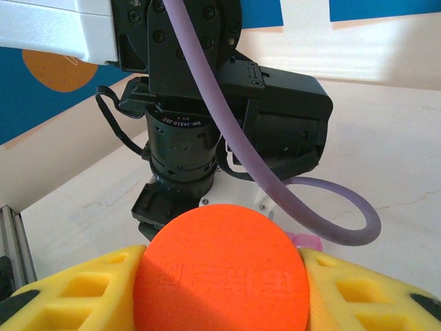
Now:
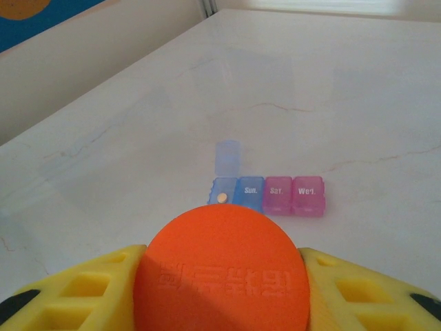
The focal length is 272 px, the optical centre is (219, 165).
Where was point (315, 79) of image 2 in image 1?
hidden
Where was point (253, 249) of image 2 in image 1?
moved
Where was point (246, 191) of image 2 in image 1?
hidden
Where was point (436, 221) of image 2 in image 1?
[423, 263]
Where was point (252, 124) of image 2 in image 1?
hidden
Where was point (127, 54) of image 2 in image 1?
hidden
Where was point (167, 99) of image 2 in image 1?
hidden
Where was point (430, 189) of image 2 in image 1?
[417, 235]
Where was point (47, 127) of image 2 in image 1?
[85, 180]
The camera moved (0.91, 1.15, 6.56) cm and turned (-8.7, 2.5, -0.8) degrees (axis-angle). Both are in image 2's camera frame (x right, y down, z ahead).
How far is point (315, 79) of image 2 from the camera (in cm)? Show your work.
Same point in image 1: hidden, so can't triangulate
Depth by eye ~ 41.4 cm
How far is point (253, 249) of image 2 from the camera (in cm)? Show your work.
Same point in image 1: it moved, so can't triangulate
Depth by eye ~ 7.8 cm
